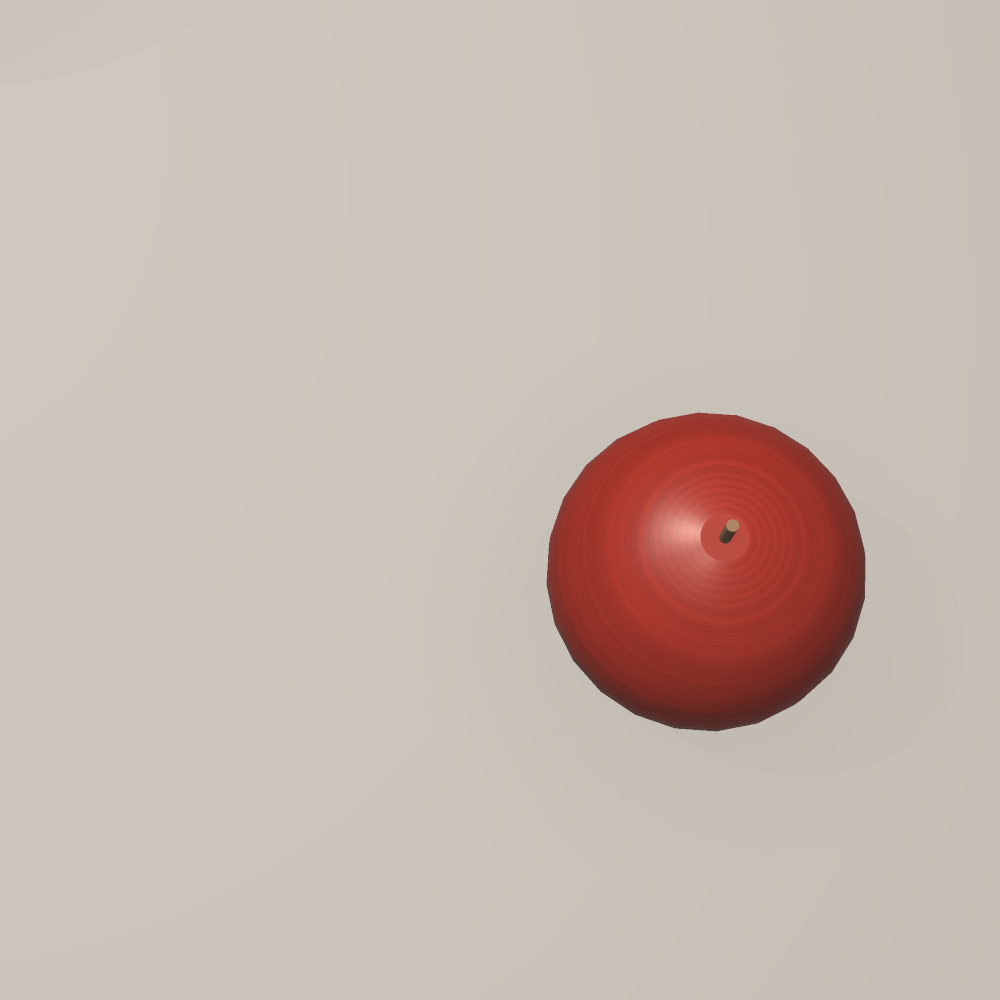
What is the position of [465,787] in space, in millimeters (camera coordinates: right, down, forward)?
(-8, 67, 378)

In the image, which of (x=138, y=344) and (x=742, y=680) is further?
(x=138, y=344)

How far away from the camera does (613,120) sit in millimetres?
421

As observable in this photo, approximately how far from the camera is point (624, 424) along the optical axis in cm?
40.0

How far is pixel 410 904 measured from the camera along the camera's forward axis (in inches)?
14.60

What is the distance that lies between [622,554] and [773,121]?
148 mm

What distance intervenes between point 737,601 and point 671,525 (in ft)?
0.066

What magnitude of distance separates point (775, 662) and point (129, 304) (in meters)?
0.186

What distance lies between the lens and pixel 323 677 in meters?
0.384

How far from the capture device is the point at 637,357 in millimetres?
405

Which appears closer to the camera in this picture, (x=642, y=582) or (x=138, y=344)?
(x=642, y=582)

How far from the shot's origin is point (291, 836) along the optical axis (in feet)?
1.229

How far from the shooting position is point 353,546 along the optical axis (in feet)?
1.286

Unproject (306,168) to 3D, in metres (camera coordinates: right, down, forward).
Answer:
(-0.049, -0.085, 0.417)

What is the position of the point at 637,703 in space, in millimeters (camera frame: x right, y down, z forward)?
(29, 43, 344)

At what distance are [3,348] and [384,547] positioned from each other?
108mm

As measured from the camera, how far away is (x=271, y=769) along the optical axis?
0.378m

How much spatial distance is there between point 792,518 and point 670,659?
0.124 ft

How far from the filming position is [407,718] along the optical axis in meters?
0.382

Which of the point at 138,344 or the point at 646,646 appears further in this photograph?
the point at 138,344

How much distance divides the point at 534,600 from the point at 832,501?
82mm
